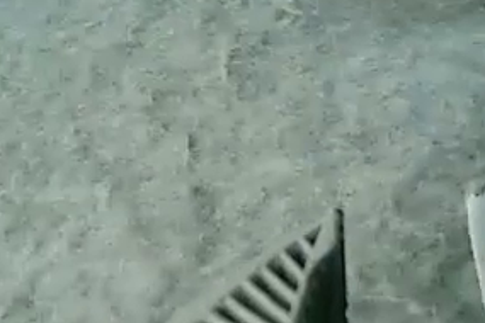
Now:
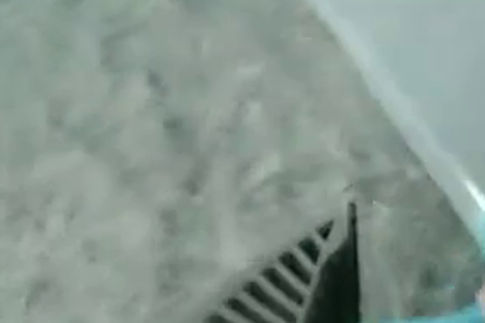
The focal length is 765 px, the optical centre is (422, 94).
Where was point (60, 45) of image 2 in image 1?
[97, 67]
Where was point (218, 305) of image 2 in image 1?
on the gripper
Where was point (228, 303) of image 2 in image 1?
on the gripper
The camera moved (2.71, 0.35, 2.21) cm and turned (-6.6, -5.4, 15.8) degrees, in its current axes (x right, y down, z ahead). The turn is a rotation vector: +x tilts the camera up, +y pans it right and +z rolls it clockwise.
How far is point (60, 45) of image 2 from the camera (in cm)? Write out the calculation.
Match in image 1: (97, 67)
Lens distortion: small
Without the rotation = (97, 67) rotated by (6.6, 5.4, -15.8) degrees = (170, 59)
Disparity in x = 170 - 60 = 110 px
Pixels from centre = 170 - 422 = -252 px
Depth = (focal length * move right - pixels from centre * move ahead) / disparity = (765 * 2.71 - (-252) * 2.21) / 110 = (2073.15 - (-556.92)) / 110 = 2630.07 / 110 = 23.9 cm
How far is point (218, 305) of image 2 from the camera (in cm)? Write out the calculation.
Match in image 1: it moves with the camera, so can't triangulate
Depth ~ 9.9 cm
